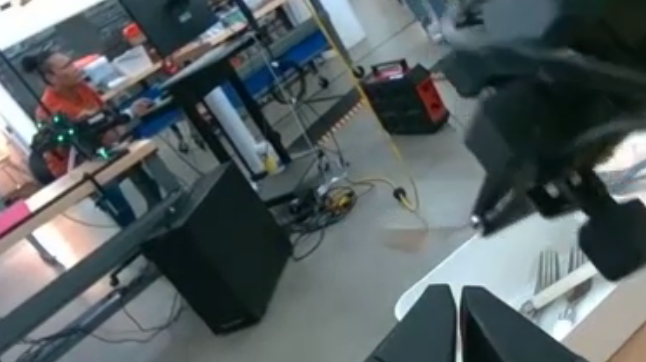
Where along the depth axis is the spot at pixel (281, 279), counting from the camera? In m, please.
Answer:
2.78 m.
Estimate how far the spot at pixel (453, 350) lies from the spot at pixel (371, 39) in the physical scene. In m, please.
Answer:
5.81 m.
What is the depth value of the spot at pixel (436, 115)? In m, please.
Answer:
3.27 m.
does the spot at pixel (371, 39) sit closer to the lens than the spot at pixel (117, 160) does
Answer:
No.
